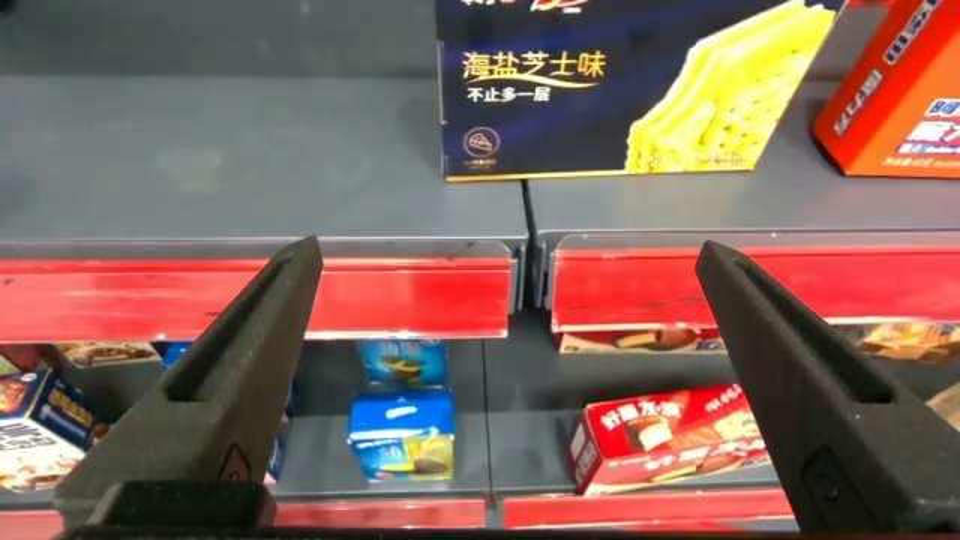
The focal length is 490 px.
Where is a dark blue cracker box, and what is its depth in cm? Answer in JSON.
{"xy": [401, 422], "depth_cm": 45.0}
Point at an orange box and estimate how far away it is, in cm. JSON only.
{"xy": [888, 120], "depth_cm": 22.3}
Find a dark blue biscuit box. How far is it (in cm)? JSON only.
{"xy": [51, 426], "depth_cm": 42.6}
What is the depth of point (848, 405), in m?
0.078
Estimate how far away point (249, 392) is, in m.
0.083
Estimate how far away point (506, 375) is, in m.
0.604
